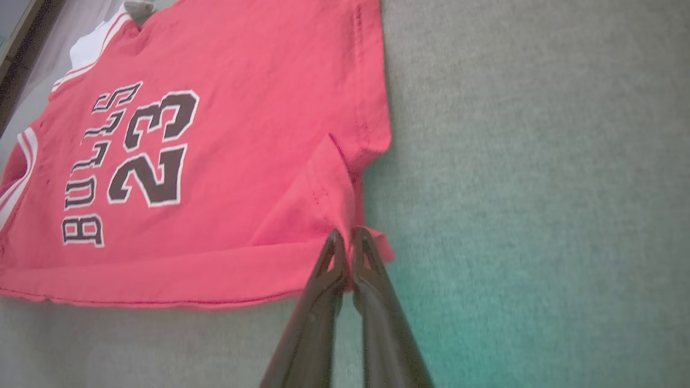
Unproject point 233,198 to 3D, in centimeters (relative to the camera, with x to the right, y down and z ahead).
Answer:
(-6.8, -1.1, 16.0)

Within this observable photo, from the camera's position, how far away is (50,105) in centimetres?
29.5

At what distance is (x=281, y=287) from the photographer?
0.410 ft

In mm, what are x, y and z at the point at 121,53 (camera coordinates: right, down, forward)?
(-228, -166, 259)

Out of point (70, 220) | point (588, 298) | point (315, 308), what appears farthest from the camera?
point (70, 220)

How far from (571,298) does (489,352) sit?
0.040 metres

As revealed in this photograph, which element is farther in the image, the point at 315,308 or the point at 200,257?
the point at 200,257

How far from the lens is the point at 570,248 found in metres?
0.107

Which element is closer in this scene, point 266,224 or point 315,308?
point 315,308

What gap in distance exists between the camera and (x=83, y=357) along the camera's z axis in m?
0.196

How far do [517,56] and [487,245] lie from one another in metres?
0.096

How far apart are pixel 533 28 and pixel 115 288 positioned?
279mm

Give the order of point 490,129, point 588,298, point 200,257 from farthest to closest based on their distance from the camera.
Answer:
point 200,257 → point 490,129 → point 588,298

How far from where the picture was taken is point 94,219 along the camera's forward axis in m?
0.204

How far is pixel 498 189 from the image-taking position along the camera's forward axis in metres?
0.120

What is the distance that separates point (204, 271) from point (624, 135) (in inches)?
8.21

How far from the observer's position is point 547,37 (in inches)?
4.98

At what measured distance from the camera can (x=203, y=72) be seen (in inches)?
7.83

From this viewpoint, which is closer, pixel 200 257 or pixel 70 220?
pixel 200 257

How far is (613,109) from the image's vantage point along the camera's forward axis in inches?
4.38

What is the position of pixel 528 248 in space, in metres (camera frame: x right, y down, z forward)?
(0.079, 0.014, 0.112)

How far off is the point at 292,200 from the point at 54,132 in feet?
1.076

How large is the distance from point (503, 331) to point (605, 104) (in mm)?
110
